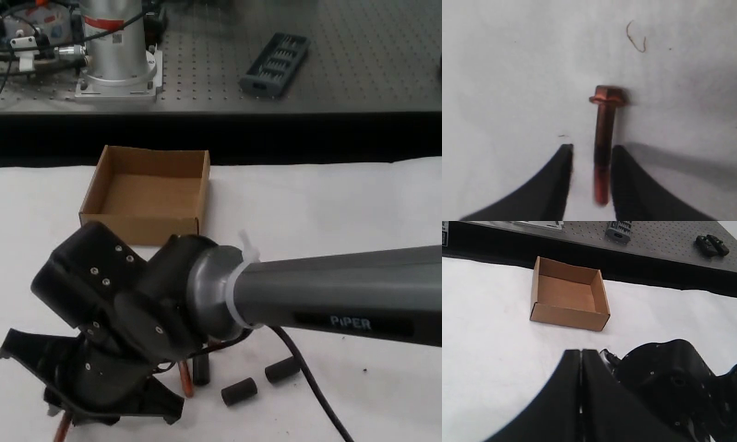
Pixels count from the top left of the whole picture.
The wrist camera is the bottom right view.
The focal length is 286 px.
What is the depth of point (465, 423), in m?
0.389
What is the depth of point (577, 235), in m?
0.751
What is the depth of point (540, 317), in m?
0.550
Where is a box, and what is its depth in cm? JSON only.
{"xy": [567, 295], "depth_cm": 64.7}
